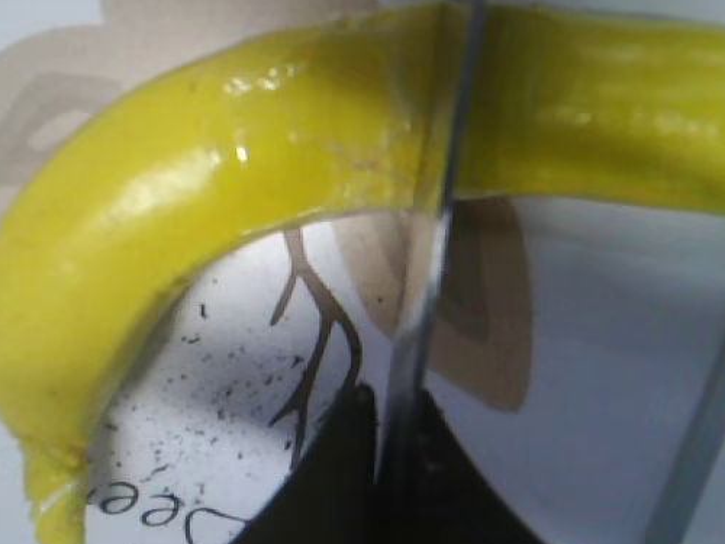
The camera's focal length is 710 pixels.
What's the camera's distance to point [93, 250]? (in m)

0.119 m

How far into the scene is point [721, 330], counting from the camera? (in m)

0.151 m

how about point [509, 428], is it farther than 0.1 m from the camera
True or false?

true

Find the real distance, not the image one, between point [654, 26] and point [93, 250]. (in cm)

10.0 cm

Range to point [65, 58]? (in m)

0.144 m

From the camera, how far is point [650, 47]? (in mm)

115 mm

